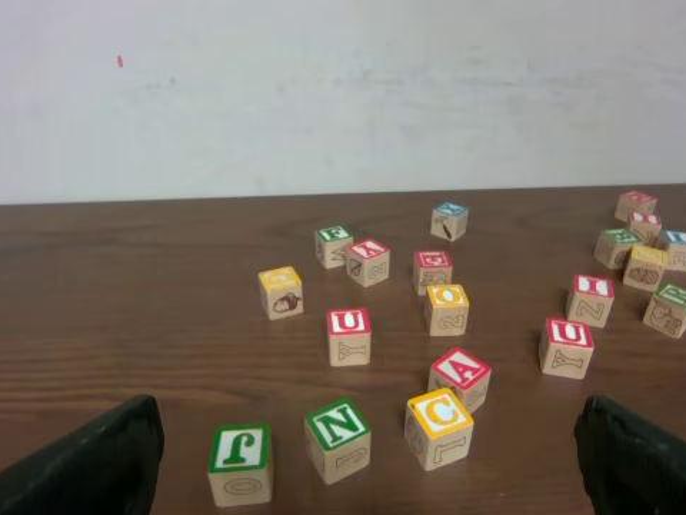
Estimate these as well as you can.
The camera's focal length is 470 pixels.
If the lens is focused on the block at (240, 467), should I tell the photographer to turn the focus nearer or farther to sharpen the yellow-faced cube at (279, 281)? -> Farther.
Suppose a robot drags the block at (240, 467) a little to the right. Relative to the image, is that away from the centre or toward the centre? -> Toward the centre.
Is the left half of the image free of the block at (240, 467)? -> No.
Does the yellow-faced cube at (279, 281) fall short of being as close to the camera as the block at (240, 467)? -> Yes.
